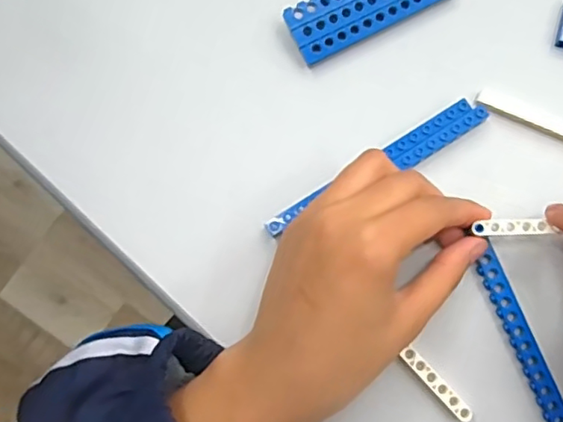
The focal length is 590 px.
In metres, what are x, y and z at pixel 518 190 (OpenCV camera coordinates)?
(0.127, -0.011, 0.301)

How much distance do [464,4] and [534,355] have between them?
197mm

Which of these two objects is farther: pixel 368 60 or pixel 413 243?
pixel 368 60

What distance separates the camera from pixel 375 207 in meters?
0.256

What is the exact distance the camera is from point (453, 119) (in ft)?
0.992

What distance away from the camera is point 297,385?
0.252 meters

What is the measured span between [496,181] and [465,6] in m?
0.103

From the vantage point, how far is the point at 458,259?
27.7 cm

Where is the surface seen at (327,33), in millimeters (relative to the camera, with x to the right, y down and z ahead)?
(25, -97, 318)

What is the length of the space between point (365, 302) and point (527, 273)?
0.355ft

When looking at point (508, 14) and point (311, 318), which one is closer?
point (311, 318)

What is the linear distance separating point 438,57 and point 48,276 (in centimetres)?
78.5

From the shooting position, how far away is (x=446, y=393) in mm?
290

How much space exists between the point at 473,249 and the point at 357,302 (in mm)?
79

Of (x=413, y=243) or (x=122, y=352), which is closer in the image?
(x=413, y=243)

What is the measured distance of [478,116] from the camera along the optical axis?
30.1 centimetres

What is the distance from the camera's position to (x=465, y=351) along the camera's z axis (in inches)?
11.56

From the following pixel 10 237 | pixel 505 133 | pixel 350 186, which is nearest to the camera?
pixel 350 186

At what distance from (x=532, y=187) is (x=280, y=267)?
0.466ft

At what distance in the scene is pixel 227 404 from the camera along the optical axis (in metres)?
0.263

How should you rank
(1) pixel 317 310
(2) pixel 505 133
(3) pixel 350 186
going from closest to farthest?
(1) pixel 317 310 < (3) pixel 350 186 < (2) pixel 505 133

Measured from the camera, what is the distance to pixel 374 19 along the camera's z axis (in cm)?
31.8

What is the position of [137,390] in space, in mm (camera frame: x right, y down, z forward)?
(-65, 83, 287)
